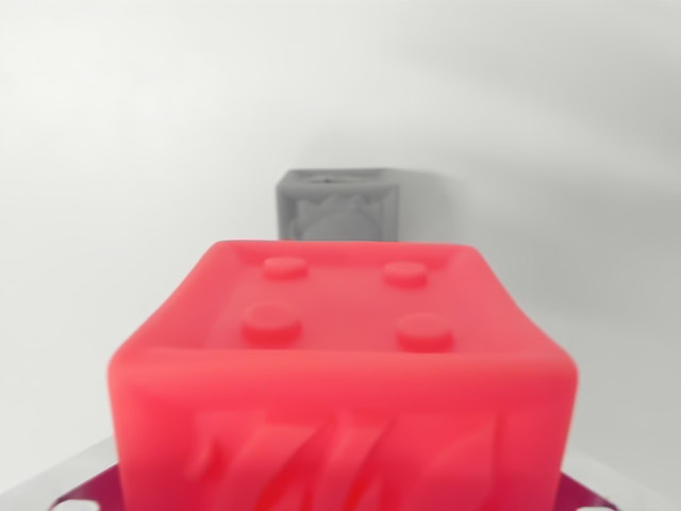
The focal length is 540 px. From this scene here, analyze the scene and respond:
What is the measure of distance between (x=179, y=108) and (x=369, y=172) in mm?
103

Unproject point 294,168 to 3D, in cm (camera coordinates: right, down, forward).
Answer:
(-2.9, -4.7, 28.6)

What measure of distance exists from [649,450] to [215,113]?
321 mm

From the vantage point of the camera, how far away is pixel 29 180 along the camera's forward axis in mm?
288

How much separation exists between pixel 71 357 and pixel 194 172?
13.4cm

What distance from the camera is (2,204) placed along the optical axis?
0.292 metres

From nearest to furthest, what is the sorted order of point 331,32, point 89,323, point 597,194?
point 331,32
point 597,194
point 89,323

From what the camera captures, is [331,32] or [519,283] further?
[519,283]

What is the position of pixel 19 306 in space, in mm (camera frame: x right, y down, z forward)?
(-187, 27, 309)

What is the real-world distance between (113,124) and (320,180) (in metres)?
0.116

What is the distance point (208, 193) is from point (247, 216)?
0.079 ft

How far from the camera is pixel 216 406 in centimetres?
6.6

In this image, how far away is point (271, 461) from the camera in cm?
6.8

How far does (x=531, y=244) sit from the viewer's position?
0.973 feet

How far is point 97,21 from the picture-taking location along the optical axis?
266mm

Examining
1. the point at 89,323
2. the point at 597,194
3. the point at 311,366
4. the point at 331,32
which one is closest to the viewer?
the point at 311,366

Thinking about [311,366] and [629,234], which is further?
[629,234]

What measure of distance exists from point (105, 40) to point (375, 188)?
0.509ft

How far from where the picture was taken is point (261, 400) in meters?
0.066

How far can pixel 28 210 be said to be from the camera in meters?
0.293

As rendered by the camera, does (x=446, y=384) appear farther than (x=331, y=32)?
No

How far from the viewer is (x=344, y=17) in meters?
0.265

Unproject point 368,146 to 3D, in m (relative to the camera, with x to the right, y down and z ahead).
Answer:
(0.010, -0.058, 0.282)
